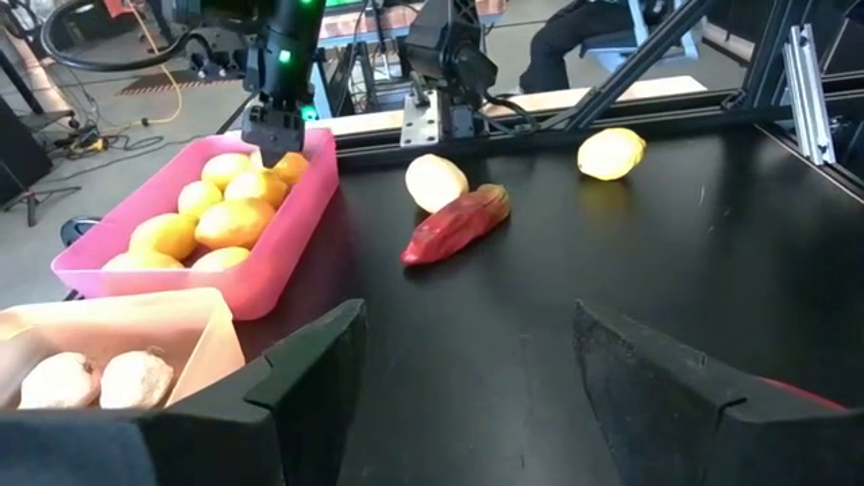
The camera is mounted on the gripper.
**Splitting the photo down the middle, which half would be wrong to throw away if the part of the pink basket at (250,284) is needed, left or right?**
left

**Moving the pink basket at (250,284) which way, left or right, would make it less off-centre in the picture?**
right

